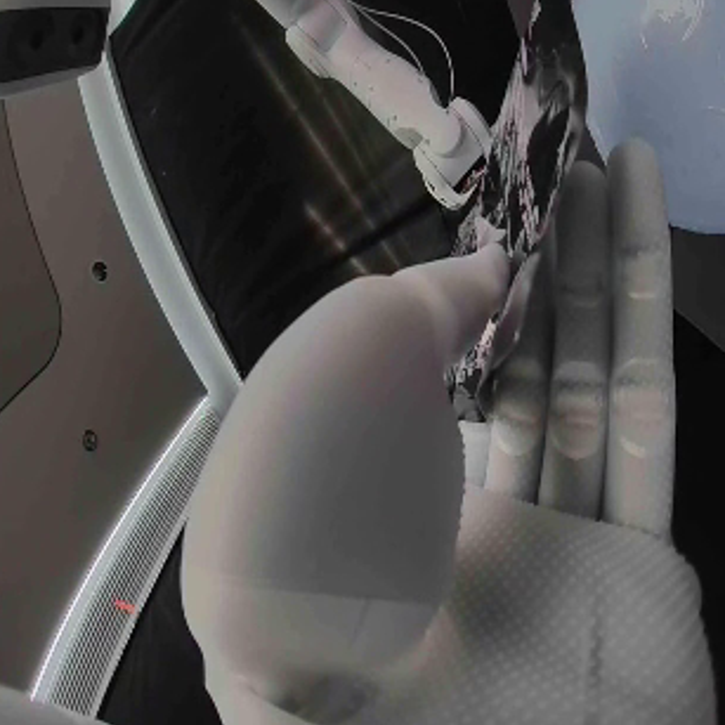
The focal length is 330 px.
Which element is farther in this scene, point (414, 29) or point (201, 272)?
point (201, 272)

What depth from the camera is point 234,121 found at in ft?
3.940

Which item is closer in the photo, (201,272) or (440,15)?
(440,15)

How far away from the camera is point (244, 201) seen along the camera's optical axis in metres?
1.335

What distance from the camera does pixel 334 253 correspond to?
4.645ft

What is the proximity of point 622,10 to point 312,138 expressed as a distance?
1.350m

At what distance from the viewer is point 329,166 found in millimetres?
1271

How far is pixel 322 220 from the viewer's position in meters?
1.361

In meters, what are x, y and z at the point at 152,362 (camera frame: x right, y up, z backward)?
(-0.964, -0.014, -1.330)

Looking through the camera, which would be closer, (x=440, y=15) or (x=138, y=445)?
(x=440, y=15)

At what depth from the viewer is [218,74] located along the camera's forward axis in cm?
112.1

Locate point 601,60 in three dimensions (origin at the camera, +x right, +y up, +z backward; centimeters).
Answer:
(12.2, 13.0, -10.8)

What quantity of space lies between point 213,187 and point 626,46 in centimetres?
155.0

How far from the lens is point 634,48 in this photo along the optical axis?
8.2 cm

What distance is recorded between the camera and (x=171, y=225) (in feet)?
4.491

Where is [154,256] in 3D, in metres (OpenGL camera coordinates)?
(-0.961, 0.362, -1.297)

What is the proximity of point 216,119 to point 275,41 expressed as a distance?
0.367 m

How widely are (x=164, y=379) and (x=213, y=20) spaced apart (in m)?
1.290

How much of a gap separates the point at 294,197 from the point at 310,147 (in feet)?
0.608

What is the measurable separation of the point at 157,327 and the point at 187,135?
0.695m

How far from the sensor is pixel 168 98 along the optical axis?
115.2 cm
